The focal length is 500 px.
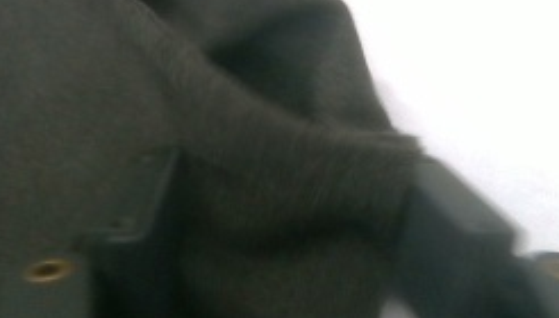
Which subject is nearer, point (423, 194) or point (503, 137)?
point (423, 194)

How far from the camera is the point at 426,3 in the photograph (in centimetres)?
13.6

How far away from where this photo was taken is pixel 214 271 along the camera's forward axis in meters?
0.094

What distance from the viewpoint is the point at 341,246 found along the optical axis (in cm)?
9.3

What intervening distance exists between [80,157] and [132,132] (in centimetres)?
1.3

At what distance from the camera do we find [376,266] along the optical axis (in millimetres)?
91

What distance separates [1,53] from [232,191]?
0.251 feet

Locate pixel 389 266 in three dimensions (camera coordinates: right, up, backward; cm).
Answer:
(2.0, -1.9, -9.1)

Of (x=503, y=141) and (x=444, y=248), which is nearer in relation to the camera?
(x=444, y=248)

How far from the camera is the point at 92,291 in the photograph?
64 mm

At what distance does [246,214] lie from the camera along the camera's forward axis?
93mm

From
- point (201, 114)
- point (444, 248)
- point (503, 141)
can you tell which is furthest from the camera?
point (503, 141)

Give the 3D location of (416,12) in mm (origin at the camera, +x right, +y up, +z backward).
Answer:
(37, 39, -136)

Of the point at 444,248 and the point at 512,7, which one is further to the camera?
the point at 512,7

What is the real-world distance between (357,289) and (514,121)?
2.57 inches

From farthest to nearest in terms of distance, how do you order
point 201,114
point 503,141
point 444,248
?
point 503,141 → point 201,114 → point 444,248

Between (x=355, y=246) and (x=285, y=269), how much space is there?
0.53 inches

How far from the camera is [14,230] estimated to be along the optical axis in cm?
10.5

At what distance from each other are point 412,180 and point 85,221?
66 mm

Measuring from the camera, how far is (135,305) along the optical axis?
2.83 inches

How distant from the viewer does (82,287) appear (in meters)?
0.064

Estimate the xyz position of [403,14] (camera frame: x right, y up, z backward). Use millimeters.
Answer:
(33, 39, -136)

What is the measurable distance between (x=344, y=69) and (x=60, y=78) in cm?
6.6
